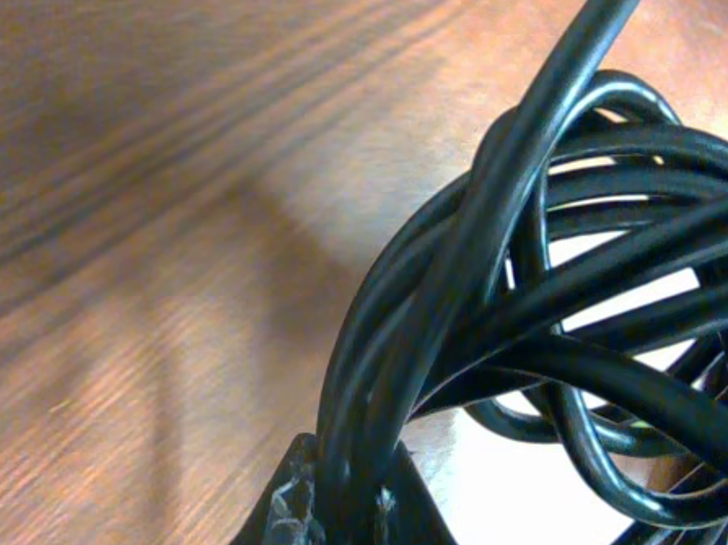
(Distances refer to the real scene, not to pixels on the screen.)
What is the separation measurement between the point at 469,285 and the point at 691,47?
503mm

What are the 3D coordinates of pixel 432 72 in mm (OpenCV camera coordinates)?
(32, -95, 251)

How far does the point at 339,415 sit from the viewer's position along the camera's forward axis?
8.6 cm

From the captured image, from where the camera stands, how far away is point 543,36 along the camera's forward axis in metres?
0.314

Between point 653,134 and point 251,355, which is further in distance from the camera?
point 251,355

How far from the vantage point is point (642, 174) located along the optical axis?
9.2 cm

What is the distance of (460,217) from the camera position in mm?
78

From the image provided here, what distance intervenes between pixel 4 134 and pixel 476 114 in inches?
7.94

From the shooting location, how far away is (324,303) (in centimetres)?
19.7

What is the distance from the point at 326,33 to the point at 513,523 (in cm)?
22.9

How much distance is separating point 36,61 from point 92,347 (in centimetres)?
8.5

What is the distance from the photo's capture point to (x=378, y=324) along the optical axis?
9.1 centimetres

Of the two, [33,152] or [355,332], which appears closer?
[355,332]

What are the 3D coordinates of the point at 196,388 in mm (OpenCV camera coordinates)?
(-52, 36, 164)

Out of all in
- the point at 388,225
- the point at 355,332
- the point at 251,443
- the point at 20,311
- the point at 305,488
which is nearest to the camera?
the point at 305,488

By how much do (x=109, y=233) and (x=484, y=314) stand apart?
4.80 inches

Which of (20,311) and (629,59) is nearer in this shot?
(20,311)

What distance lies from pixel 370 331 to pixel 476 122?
0.201 meters

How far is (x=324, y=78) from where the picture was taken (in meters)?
0.213

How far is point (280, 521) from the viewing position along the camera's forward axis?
0.208ft

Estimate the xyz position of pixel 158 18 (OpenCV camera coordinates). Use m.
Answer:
(-0.068, -0.085, 0.175)

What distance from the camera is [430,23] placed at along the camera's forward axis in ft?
0.840

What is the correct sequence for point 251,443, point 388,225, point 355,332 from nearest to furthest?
point 355,332, point 251,443, point 388,225
